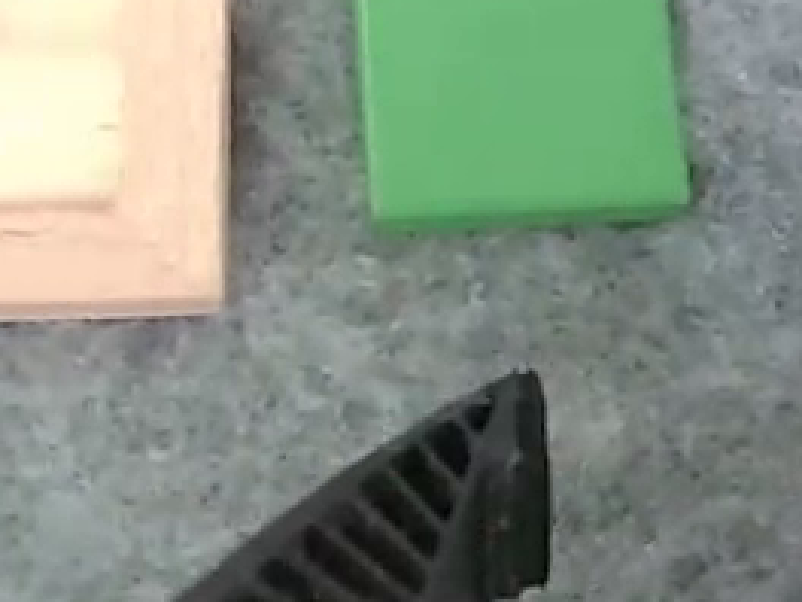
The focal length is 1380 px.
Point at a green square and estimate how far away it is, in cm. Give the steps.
Location: (517, 62)
Edge pixels: (359, 71), (675, 61)
Apparent size = sqrt((675 - 359)**2 + (71 - 61)**2) = 316 px
True size ~ 3.6 cm
Distance = focal length * true size / apparent size = 1380 * 3.6 / 316 = 15.7 cm
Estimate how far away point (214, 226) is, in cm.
13.6
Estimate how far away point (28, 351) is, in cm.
14.5
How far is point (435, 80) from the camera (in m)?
0.153
